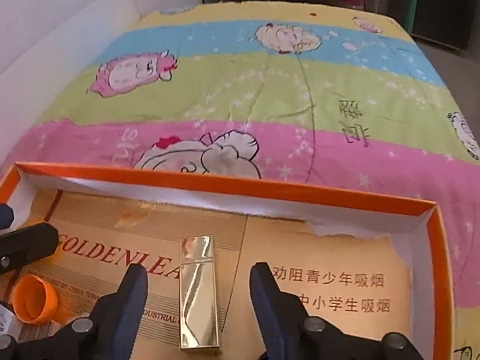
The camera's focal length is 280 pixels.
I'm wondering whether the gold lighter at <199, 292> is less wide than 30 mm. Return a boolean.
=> true
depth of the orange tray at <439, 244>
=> 108 mm
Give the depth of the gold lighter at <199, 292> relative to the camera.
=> 130 mm
